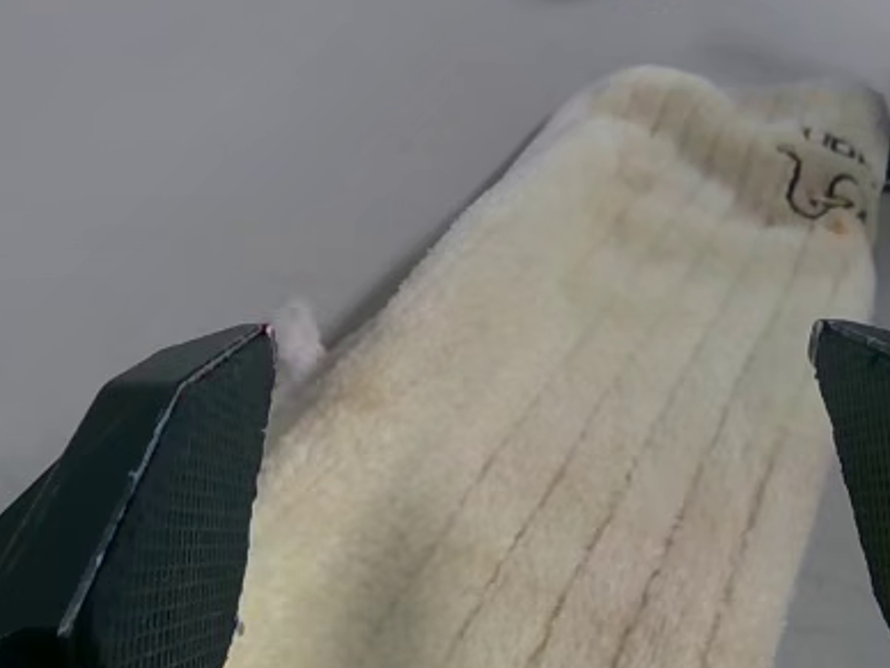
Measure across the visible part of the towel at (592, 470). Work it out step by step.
Physical size: about 11.0 cm
Edge pixels: (310, 407), (809, 519)
Size in pixels = sqrt((809 - 310)^2 + (519 - 407)^2) = 511 px
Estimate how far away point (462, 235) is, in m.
0.249
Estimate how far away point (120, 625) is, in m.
0.062
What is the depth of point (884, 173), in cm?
32.8
